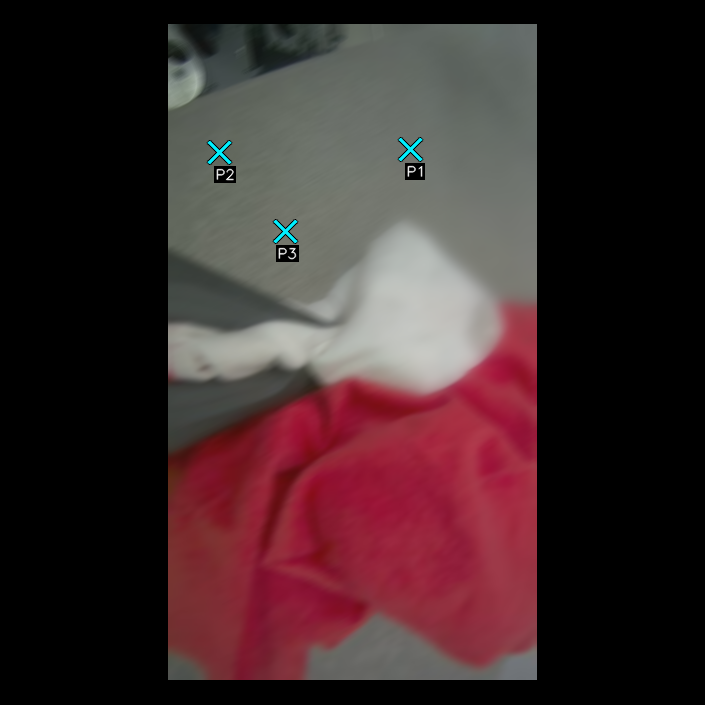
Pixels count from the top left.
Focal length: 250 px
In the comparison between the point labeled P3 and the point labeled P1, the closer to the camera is the point labeled P3.
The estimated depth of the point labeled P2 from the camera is 0.113m.
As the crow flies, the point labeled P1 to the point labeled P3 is 0.097m.
